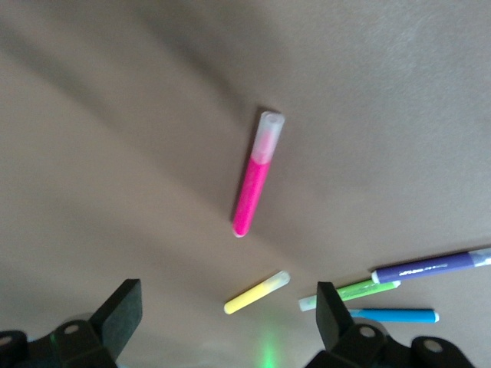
**Question:** Quick one: is the blue marker located at 416,316 closer to the lens than the pink marker located at 271,122, or farther?
**Answer:** Farther.

**Question:** To reach the blue marker located at 416,316 in this image, which way should the pink marker located at 271,122 go vertically?
**Answer:** Down.

**Question:** Toward the pink marker located at 271,122: must the blue marker located at 416,316 shift left or right in the frame?
**Answer:** Left.

